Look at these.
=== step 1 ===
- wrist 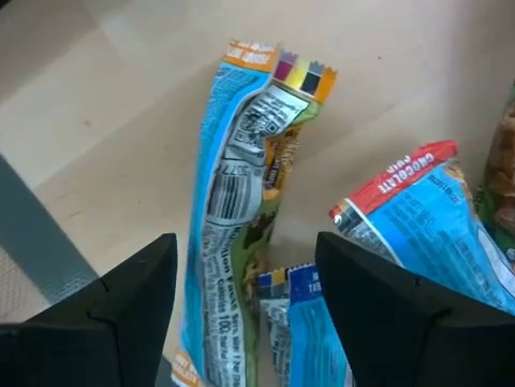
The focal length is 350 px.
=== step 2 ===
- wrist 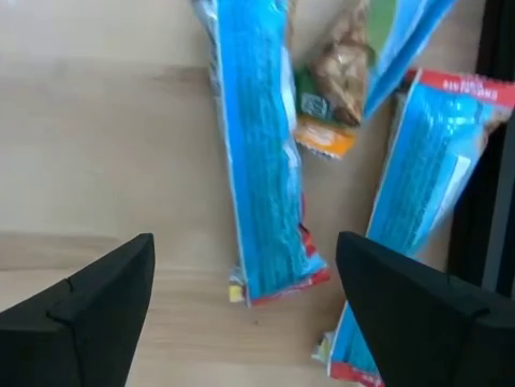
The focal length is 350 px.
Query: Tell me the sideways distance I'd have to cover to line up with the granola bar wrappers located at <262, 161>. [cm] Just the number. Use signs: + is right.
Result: 0.4
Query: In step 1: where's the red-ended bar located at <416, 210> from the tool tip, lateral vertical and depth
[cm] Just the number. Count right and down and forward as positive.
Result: [4.6, -1.5, -0.3]
